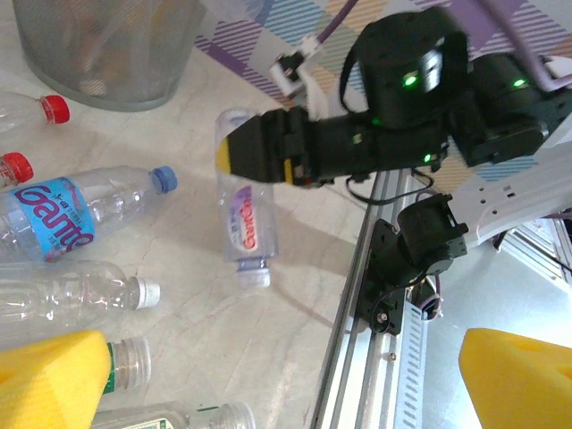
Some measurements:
> Find the distance between the point at (x=141, y=121) and the camera. In millimeters, please.
501
> camera to the point at (x=79, y=156) distance pls
In millimeters, please.
425
> Please compare the point at (x=298, y=29) and the point at (x=237, y=322) and say which is nearer to the camera.
point at (x=237, y=322)
